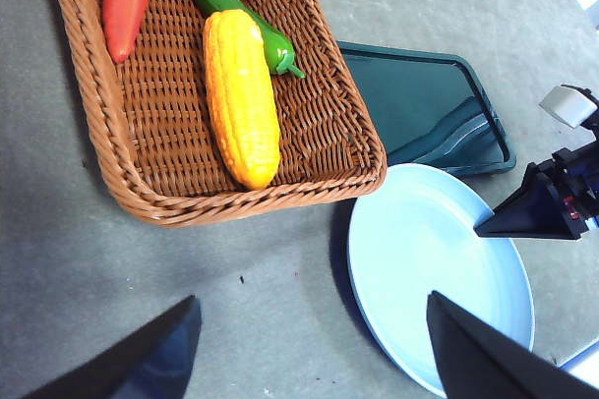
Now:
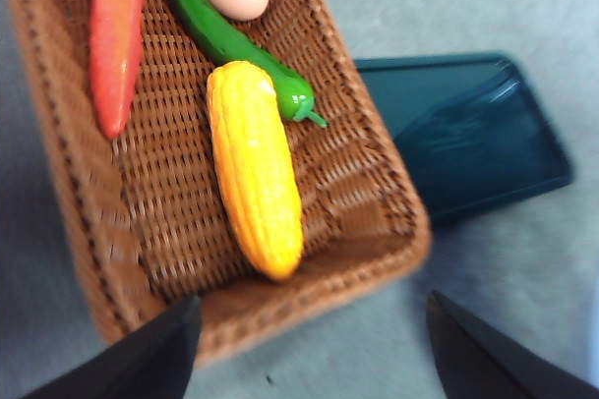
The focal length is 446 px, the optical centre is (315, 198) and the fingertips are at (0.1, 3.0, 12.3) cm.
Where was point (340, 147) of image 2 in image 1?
[315, 98]
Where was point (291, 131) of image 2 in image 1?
[274, 83]
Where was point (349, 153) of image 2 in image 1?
[323, 103]
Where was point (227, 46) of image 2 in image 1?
[222, 3]
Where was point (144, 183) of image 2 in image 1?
[142, 103]
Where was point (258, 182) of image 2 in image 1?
[245, 103]
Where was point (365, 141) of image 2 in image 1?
[337, 92]
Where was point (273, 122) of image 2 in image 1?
[260, 61]
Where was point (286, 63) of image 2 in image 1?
[272, 27]
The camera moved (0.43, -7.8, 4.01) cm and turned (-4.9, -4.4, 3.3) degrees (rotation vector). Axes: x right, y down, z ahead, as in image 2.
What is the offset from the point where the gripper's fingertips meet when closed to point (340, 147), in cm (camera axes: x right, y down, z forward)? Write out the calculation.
In image 1: (315, 98)
Lens distortion: small
Without the rotation = (315, 98) rotated by (4.9, 4.4, -3.3) degrees = (343, 56)
Parallax in y = 56 - 147 = -91 px
Pixels from centre = 56 - 198 = -142 px
Depth = (focal length * move down - pixels from centre * move ahead) / parallax = (446 * (-7.8) - (-142) * 4.01) / (-91) = (-3478.8 - (-569.42)) / (-91) = -2909.38 / (-91) = 32.0 cm
Right of the camera = (x - centre x) * depth / focal length = (340 - 315) * 32.0 / 446 = 1.8 cm
Down from the camera = (y - centre y) * depth / focal length = (147 - 198) * 32.0 / 446 = -3.7 cm
Offset = (right, down, depth) - fingertips = (1.8, -3.7, 32.0) - (0.1, 3.0, 12.3) = (1.7, -6.7, 19.7) cm
Is that point where the fingertips would close? no
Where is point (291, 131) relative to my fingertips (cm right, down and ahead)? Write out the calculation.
In image 1: (274, 83)
Lens distortion: small
Without the rotation = (274, 83) rotated by (4.9, 4.4, -3.3) degrees = (300, 44)
Parallax in y = 44 - 131 = -87 px
Pixels from centre = 44 - 198 = -154 px
Depth = (focal length * move down - pixels from centre * move ahead) / parallax = (446 * (-7.8) - (-154) * 4.01) / (-87) = (-3478.8 - (-617.54)) / (-87) = -2861.26 / (-87) = 32.9 cm
Right of the camera = (x - centre x) * depth / focal length = (291 - 315) * 32.9 / 446 = -1.8 cm
Down from the camera = (y - centre y) * depth / focal length = (131 - 198) * 32.9 / 446 = -4.9 cm
Offset = (right, down, depth) - fingertips = (-1.8, -4.9, 32.9) - (0.1, 3.0, 12.3) = (-1.9, -7.9, 20.6) cm
Is that point where the fingertips would close? no
